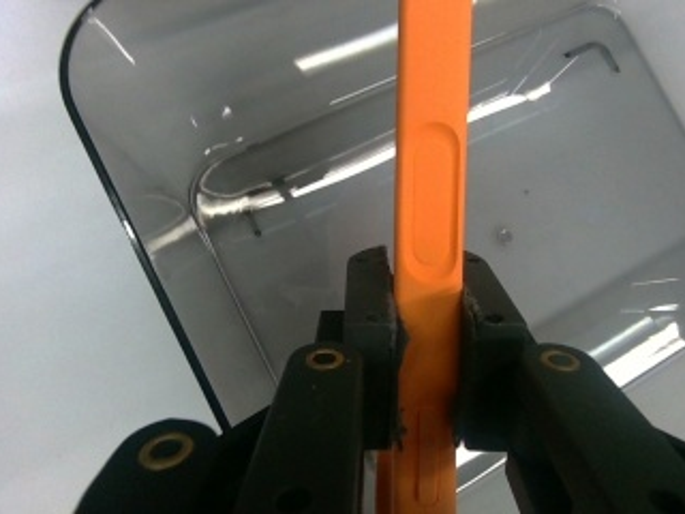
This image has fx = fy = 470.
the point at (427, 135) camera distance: 0.081m.
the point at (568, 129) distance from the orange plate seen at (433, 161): 0.161m.
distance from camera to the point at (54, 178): 0.189m.
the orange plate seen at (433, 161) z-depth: 0.081m.
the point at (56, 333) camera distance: 0.182m.
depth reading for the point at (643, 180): 0.209m.
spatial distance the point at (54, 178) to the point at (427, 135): 0.168m.
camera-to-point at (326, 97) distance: 0.201m.
